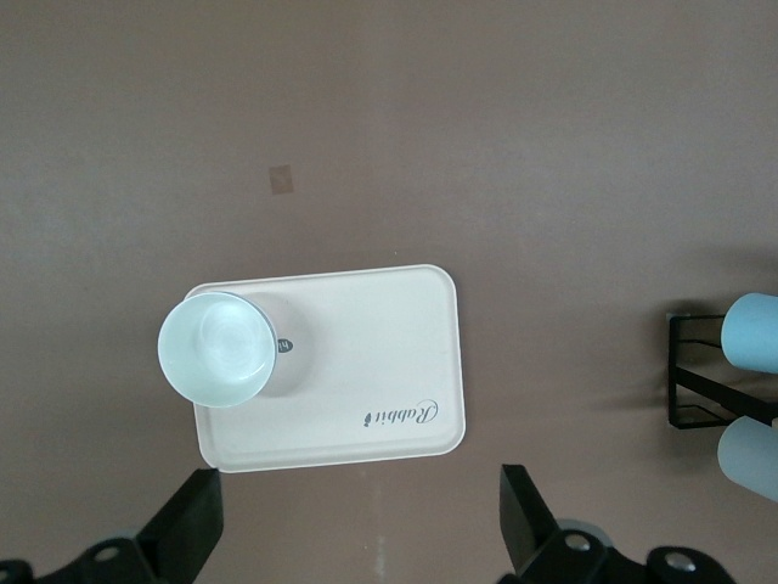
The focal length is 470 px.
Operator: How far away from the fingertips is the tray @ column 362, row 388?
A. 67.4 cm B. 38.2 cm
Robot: B
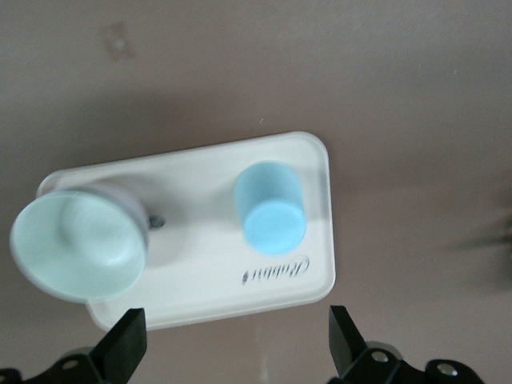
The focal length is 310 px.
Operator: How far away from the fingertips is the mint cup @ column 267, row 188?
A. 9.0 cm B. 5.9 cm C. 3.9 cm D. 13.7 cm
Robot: D
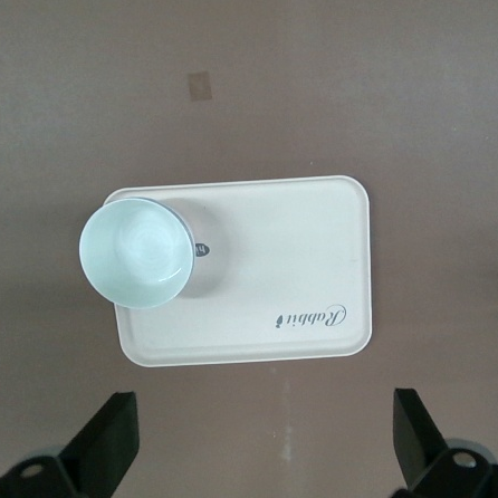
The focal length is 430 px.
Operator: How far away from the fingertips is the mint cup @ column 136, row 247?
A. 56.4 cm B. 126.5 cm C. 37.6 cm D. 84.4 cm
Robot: C
